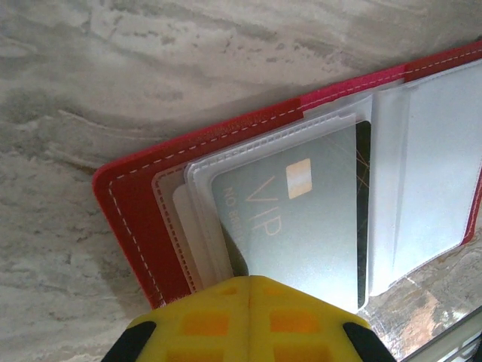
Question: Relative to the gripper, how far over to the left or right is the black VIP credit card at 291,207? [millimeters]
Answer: 13 mm right

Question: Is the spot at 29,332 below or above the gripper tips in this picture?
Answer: below

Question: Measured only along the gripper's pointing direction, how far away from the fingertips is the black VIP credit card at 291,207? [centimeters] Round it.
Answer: 1 cm

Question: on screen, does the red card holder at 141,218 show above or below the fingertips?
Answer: above

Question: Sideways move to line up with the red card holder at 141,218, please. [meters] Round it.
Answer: 0.03 m left

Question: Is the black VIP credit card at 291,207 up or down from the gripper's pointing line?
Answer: up

